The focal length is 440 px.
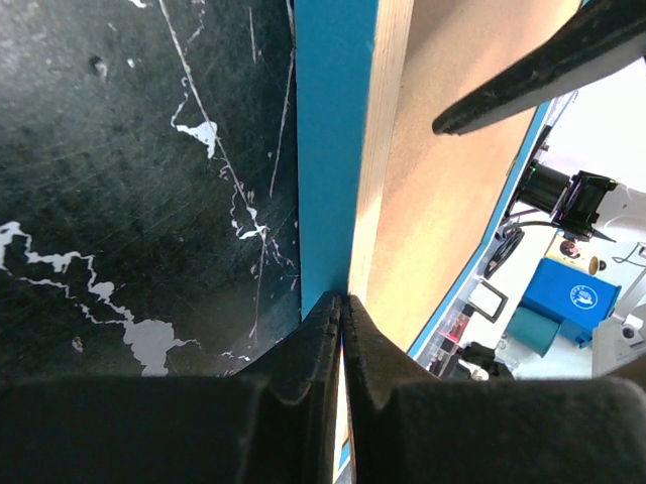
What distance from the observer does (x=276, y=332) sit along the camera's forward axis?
0.525ft

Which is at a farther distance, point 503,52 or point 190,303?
point 503,52

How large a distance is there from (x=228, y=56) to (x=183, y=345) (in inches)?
2.83

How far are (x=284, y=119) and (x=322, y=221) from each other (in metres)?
0.033

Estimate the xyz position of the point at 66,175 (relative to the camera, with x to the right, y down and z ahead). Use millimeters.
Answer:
(-38, -10, 67)

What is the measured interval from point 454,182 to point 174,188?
0.675 feet

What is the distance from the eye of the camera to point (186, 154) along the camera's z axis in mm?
85

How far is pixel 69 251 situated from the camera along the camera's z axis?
74mm

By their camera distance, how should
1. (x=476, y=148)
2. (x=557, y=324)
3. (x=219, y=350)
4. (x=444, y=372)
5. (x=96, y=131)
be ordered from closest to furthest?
(x=96, y=131), (x=219, y=350), (x=476, y=148), (x=444, y=372), (x=557, y=324)

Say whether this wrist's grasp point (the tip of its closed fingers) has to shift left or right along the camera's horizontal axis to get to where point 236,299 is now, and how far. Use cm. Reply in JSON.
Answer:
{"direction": "left", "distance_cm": 3.0}

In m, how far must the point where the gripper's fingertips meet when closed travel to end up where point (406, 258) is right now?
0.101

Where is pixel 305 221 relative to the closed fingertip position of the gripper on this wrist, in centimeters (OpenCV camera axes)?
(-1.1, -2.5, -1.9)

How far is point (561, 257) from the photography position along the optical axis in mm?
2698

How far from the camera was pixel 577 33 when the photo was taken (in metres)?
0.090

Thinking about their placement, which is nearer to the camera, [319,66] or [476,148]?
[319,66]

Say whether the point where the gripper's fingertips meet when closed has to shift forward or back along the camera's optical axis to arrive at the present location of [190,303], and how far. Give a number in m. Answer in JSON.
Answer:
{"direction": "back", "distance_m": 0.041}

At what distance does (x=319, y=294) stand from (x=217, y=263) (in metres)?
0.050

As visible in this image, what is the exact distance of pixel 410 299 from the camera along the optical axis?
0.975 feet

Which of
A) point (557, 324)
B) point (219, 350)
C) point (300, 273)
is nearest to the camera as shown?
point (219, 350)

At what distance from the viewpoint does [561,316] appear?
2564 millimetres

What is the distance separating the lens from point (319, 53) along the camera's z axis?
93mm

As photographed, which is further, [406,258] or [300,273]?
[406,258]

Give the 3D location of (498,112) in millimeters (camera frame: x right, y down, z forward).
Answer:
(42, -31, 104)

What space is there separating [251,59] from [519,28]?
0.643 ft

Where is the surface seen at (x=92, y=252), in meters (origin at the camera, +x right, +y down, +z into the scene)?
(-0.040, 0.002, 0.078)

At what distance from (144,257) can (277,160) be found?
40 mm

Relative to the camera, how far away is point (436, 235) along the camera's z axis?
0.929 feet
